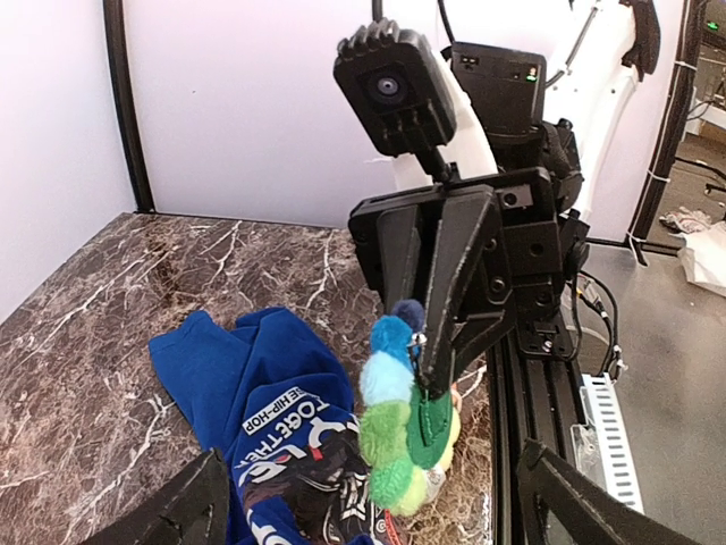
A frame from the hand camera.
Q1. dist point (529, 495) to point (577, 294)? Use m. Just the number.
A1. 0.488

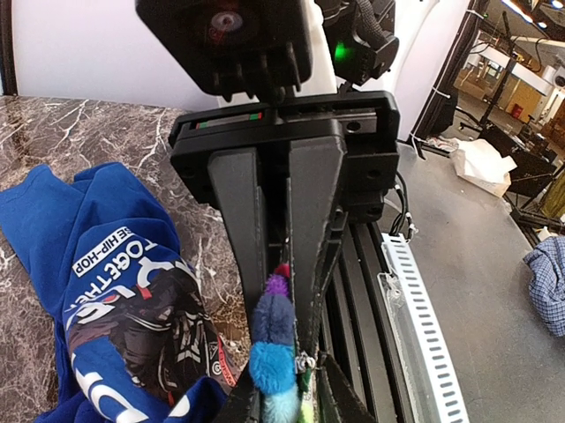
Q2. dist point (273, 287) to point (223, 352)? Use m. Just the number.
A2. 0.148

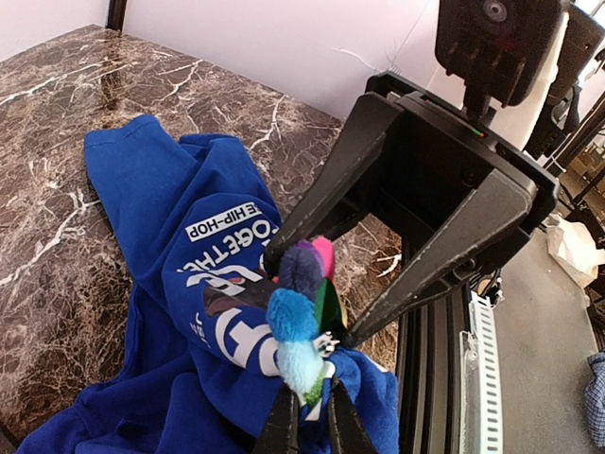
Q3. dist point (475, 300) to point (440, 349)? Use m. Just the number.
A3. 0.113

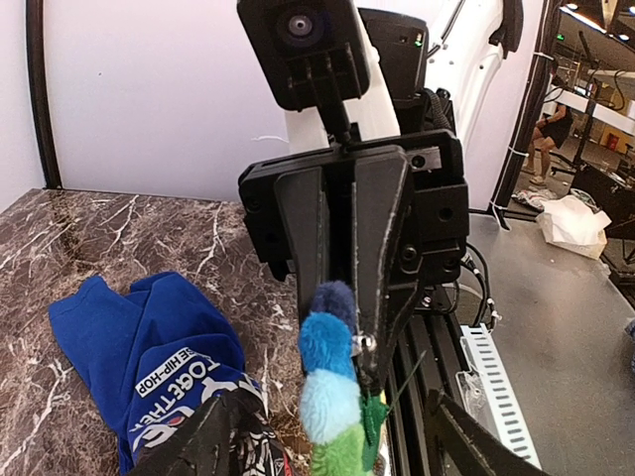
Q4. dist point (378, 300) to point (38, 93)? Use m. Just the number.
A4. 0.804

